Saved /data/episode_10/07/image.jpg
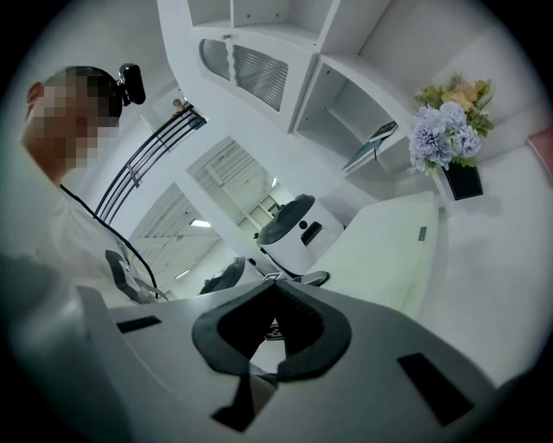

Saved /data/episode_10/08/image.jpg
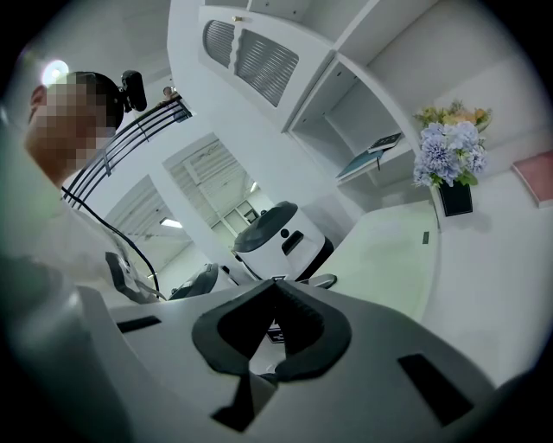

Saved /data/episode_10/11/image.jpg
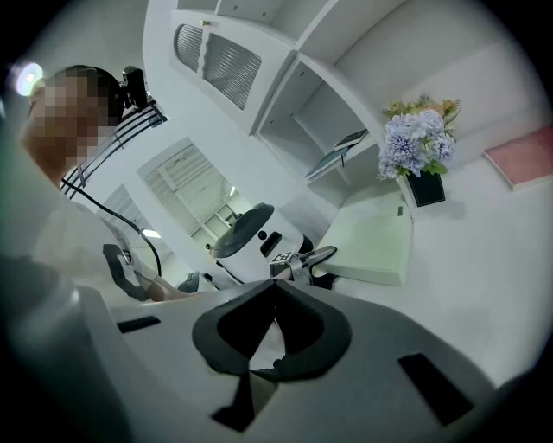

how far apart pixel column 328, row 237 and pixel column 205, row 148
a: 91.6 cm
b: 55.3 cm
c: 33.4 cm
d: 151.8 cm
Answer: d
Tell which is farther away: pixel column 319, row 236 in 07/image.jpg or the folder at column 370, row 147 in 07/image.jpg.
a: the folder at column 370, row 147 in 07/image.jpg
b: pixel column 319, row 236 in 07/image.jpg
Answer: b
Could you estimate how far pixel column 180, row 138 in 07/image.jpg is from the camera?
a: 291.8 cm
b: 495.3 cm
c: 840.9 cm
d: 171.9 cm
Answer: d
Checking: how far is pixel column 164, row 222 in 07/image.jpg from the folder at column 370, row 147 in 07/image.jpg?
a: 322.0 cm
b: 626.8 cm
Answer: a
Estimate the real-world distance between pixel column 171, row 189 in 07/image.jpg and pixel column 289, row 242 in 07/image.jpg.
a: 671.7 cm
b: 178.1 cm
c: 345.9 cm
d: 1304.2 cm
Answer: b
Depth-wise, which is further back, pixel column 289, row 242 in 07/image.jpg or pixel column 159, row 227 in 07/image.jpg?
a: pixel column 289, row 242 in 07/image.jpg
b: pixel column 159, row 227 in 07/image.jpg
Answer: b
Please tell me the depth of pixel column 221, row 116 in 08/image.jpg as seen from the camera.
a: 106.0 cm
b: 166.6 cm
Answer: a
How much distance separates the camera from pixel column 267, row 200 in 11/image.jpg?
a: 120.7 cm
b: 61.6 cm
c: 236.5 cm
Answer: a
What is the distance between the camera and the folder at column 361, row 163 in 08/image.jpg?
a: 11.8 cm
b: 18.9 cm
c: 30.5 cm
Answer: c
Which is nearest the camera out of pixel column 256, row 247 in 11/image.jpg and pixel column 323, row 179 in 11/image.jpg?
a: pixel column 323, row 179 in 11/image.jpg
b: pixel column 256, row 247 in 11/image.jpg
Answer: a
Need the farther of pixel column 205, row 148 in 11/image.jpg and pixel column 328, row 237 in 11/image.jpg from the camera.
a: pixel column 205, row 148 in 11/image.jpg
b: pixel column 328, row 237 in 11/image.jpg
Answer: a
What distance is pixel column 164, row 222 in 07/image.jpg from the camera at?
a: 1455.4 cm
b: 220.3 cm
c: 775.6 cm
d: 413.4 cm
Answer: b
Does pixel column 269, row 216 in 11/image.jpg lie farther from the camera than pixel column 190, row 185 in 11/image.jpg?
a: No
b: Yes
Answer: a
